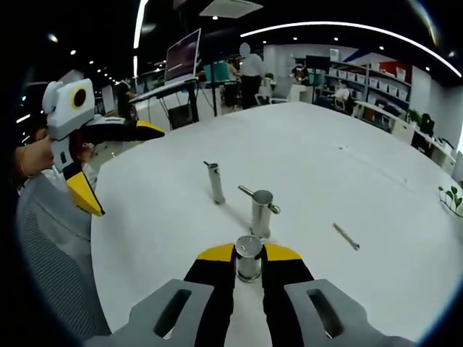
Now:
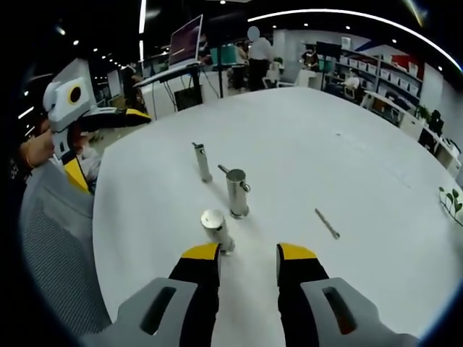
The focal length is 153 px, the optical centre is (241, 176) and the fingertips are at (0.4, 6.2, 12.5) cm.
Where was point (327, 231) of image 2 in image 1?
[347, 243]
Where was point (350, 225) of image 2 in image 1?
[366, 234]
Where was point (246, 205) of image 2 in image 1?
[268, 227]
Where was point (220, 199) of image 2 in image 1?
[236, 222]
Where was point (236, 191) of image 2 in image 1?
[261, 213]
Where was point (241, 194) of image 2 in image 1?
[266, 217]
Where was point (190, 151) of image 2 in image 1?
[201, 170]
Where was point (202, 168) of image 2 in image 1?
[215, 189]
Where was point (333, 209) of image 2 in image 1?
[347, 221]
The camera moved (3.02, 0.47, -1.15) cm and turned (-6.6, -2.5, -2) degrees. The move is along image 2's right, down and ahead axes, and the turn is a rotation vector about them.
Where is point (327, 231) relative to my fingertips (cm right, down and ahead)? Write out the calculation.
Same point in image 1: (347, 243)
Lens distortion: too large to triangulate
Depth by eye ~ 16.3 cm
Right of the camera ~ 11.0 cm
Down from the camera ~ 7.0 cm
Offset = (right, down, depth) - fingertips = (11.0, 7.0, 16.3) - (0.4, 6.2, 12.5) = (10.6, 0.8, 3.8) cm
Would the fingertips close on that exact spot? no
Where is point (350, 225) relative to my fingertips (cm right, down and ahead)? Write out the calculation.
Same point in image 1: (366, 234)
Lens distortion: too large to triangulate
Depth by eye ~ 16.4 cm
Right of the camera ~ 15.0 cm
Down from the camera ~ 6.7 cm
Offset = (right, down, depth) - fingertips = (15.0, 6.7, 16.4) - (0.4, 6.2, 12.5) = (14.6, 0.5, 3.9) cm
Would the fingertips close on that exact spot? no
